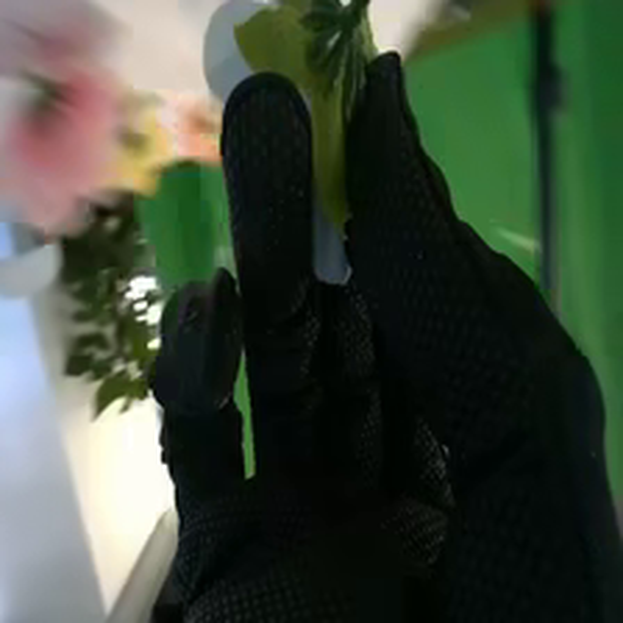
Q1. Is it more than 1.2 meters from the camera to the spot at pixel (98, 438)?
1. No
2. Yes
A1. 2. Yes

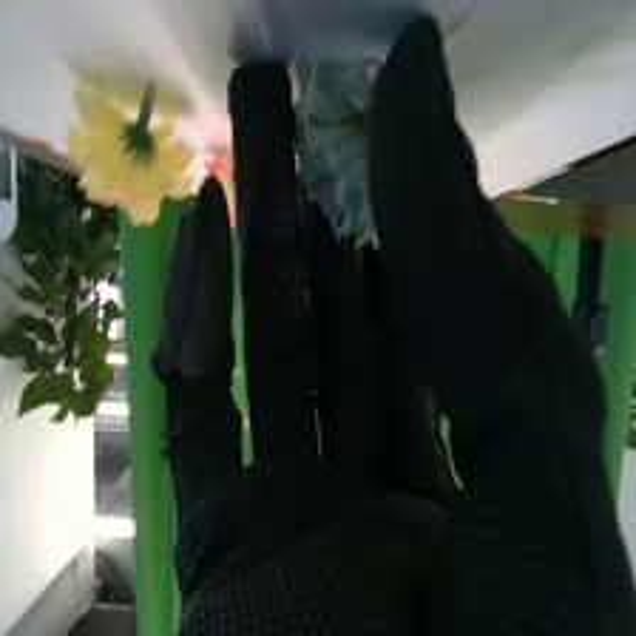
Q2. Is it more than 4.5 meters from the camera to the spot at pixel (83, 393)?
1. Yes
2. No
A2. 2. No

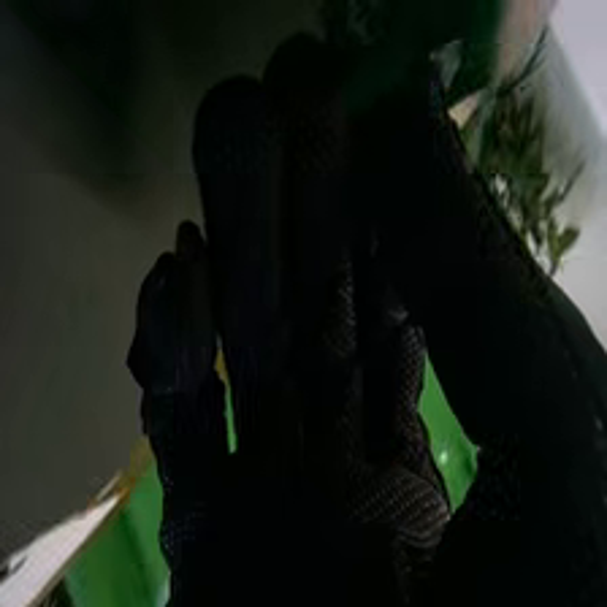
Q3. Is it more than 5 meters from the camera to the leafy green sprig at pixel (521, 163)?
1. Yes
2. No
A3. 2. No

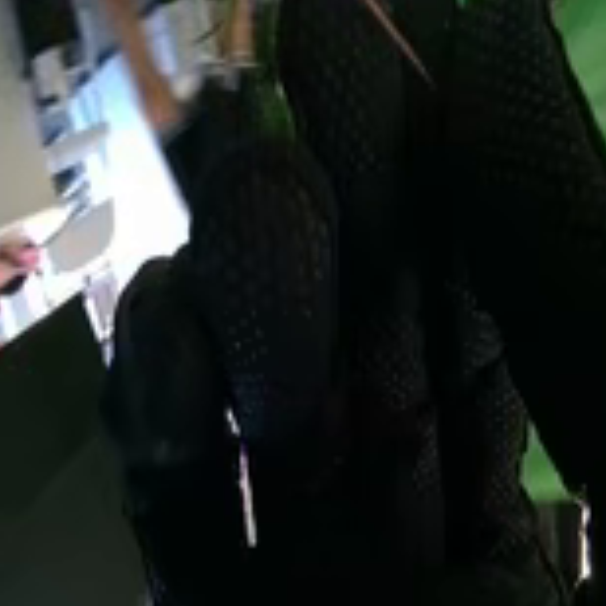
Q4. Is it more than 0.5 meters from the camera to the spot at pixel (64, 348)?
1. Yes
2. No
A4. 1. Yes

